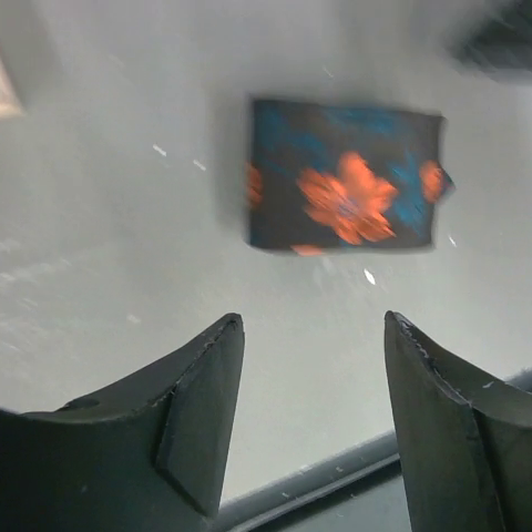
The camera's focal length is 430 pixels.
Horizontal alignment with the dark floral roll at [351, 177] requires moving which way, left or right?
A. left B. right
B.
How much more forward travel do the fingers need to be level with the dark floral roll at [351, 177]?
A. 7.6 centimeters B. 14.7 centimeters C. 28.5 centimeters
A.
